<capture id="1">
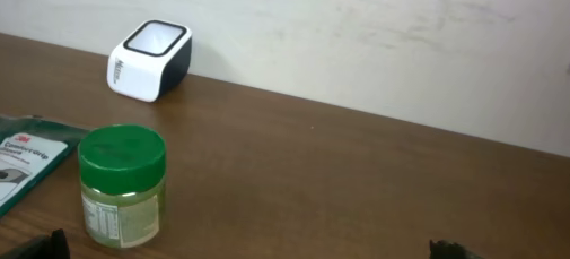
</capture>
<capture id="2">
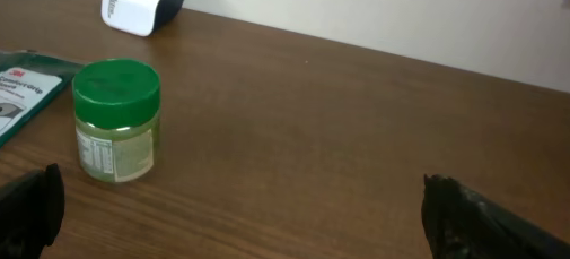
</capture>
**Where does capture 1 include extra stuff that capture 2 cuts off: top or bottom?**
top

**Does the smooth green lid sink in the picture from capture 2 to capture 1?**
yes

